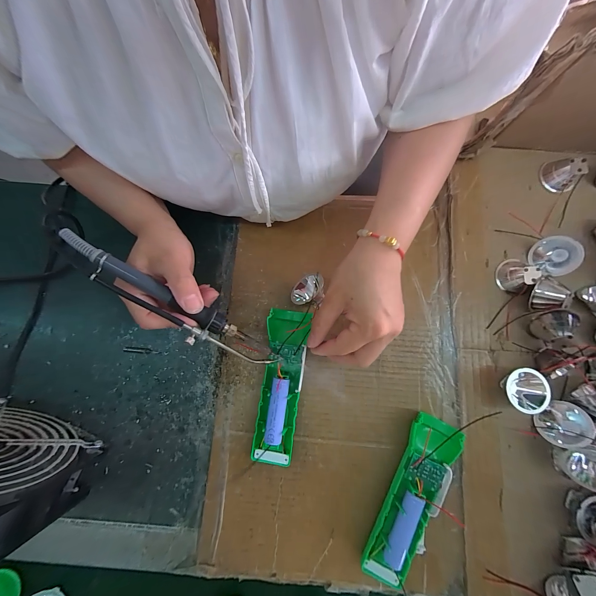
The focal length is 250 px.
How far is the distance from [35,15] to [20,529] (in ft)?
1.118

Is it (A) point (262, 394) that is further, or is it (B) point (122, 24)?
(A) point (262, 394)

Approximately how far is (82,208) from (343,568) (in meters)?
0.519

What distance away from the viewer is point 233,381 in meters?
0.291

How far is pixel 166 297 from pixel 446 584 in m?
0.380

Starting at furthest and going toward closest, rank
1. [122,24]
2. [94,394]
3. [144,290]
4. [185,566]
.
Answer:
[94,394]
[185,566]
[144,290]
[122,24]

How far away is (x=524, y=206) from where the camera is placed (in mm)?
305

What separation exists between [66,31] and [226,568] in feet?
1.430

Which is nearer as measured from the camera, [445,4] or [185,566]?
[445,4]

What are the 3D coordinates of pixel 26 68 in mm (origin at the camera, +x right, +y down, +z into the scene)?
(-168, -142, 156)

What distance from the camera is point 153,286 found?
0.738 ft

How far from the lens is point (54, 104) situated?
0.179 meters

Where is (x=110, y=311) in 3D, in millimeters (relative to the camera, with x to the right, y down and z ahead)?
(-230, 17, 311)

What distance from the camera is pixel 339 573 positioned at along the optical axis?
245 millimetres

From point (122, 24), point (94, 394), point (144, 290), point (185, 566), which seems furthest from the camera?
point (94, 394)

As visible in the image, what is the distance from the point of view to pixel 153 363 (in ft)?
0.984

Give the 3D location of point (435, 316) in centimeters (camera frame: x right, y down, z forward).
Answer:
(16.3, 2.2, 30.0)

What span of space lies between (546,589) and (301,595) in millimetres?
239

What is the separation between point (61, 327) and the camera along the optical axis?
0.996ft

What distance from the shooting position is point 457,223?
30.6 centimetres

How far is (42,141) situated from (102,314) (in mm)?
182

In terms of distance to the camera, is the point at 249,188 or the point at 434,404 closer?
the point at 249,188

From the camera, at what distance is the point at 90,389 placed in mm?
290
